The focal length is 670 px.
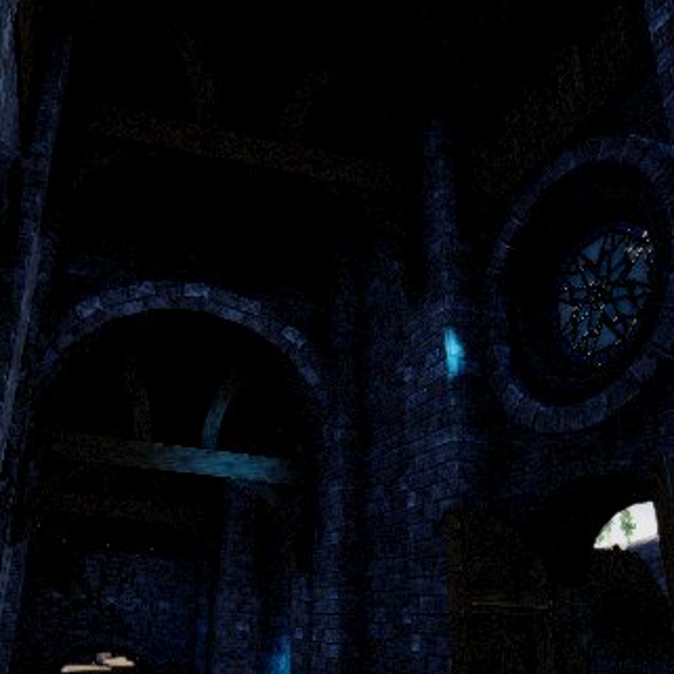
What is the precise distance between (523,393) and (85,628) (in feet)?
45.6

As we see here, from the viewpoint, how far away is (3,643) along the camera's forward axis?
12.2m

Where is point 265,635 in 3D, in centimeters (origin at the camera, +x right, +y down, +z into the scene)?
(-167, 673, 1473)

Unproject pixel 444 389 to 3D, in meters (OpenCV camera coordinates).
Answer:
(1.06, 0.58, 7.50)

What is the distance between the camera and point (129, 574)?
16686 mm

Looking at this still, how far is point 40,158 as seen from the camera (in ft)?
21.3

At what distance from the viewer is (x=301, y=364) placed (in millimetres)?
10308

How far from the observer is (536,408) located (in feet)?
21.4

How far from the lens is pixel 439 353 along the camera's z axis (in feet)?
25.3

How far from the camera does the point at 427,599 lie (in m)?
7.07

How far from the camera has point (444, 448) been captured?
7289 millimetres

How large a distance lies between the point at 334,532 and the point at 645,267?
5.31 m

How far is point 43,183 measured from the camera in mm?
6444

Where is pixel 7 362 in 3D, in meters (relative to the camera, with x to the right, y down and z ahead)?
(-2.99, 0.23, 5.63)
